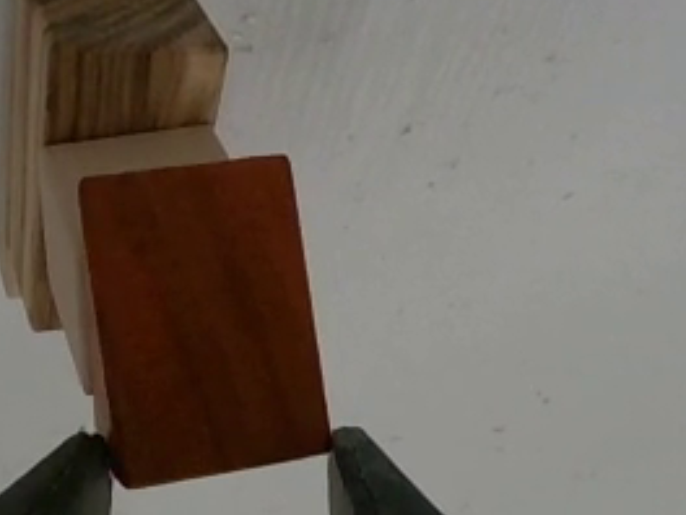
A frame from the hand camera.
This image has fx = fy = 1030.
> From where the camera sits, does the tan blocks at (115, 27) lie nearer than the orange-red wedge at (198, 313)?
[A] Yes [B] No
[B] No
> If you measured from the camera, how much farther would the spot at pixel (271, 490) be than the spot at pixel (435, 102)?
[A] 0.053 m [B] 0.080 m
[B] 0.080 m
> What's the depth of the spot at pixel (378, 217) in this frame?
[A] 0.133 m [B] 0.271 m
[B] 0.271 m
> How much distance separates the camera from the spot at pixel (71, 209)?
[A] 0.067 m [B] 0.101 m [C] 0.152 m
[C] 0.152 m
> Kindly provide the distance between the tan blocks at (115, 27) and the orange-red wedge at (198, 313).
[A] 0.029 m [B] 0.108 m [C] 0.056 m [D] 0.209 m
[C] 0.056 m
> How far is the spot at pixel (378, 14) located from the spot at pixel (71, 209)?
[A] 0.102 m [B] 0.023 m [C] 0.011 m [D] 0.049 m
[A] 0.102 m
> How far apart, point to point, are the spot at pixel (505, 110) and the spot at pixel (518, 508)?
[A] 0.200 m [B] 0.388 m [C] 0.754 m [D] 0.103 m
[A] 0.200 m
